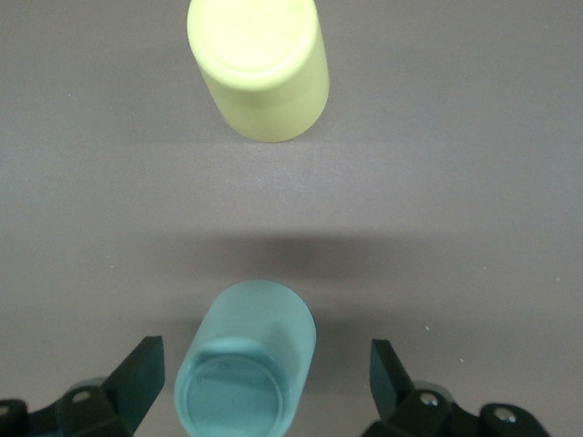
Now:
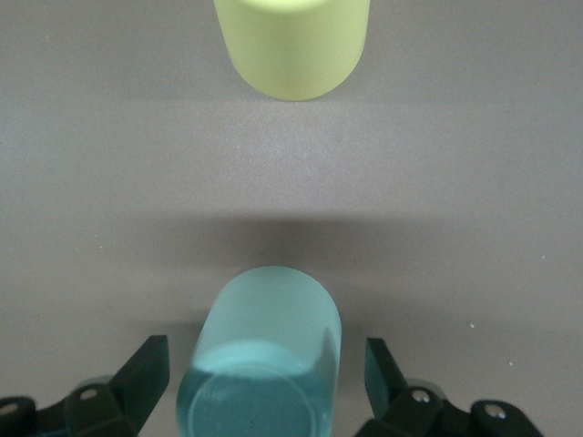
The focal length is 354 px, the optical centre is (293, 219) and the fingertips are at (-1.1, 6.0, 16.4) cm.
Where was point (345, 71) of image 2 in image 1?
[312, 118]
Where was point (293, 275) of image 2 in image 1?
[274, 288]
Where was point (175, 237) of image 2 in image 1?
[174, 256]
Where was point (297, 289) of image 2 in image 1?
[276, 299]
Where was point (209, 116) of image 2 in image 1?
[202, 155]
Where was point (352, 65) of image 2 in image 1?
[318, 113]
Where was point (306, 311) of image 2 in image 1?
[281, 316]
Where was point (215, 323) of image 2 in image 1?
[206, 327]
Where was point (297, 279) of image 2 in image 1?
[277, 291]
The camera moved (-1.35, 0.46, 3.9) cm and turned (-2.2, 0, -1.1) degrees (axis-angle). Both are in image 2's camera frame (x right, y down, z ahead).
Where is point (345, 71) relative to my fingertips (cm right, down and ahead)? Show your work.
In image 1: (312, 118)
Lens distortion: small
Without the rotation = (312, 118) rotated by (2.2, 0, 1.1) degrees = (314, 104)
Parallax in y = 104 - 71 = 33 px
Pixels from centre = 104 - 219 = -115 px
Depth = (focal length * move down - pixels from centre * move ahead) / parallax = (354 * 0.46 - (-115) * 3.9) / 33 = (162.84 - (-448.5)) / 33 = 611.34 / 33 = 18.5 cm
Right of the camera = (x - centre x) * depth / focal length = (345 - 293) * 18.5 / 354 = 2.7 cm
Down from the camera = (y - centre y) * depth / focal length = (71 - 219) * 18.5 / 354 = -7.7 cm
From the fingertips = (right, down, depth) - fingertips = (2.7, -7.7, 18.5) - (-1.1, 6.0, 16.4) = (3.8, -13.7, 2.1) cm
Between the fingers? no
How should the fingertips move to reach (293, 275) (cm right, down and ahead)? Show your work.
In image 1: (274, 288)
Lens distortion: small
Without the rotation = (274, 288) rotated by (2.2, 0, 1.1) degrees = (273, 274)
Parallax in x = 273 - 293 = -20 px
Pixels from centre = 273 - 293 = -20 px
Depth = (focal length * move right - pixels from centre * move ahead) / parallax = (354 * (-1.35) - (-20) * 3.9) / (-20) = (-477.9 - (-78)) / (-20) = -399.9 / (-20) = 20.0 cm
Right of the camera = (x - centre x) * depth / focal length = (293 - 293) * 20.0 / 354 = 0.0 cm
Down from the camera = (y - centre y) * depth / focal length = (275 - 219) * 20.0 / 354 = 3.2 cm
From the fingertips = (right, down, depth) - fingertips = (0.0, 3.2, 20.0) - (-1.1, 6.0, 16.4) = (1.1, -2.8, 3.6) cm
Between the fingers? no
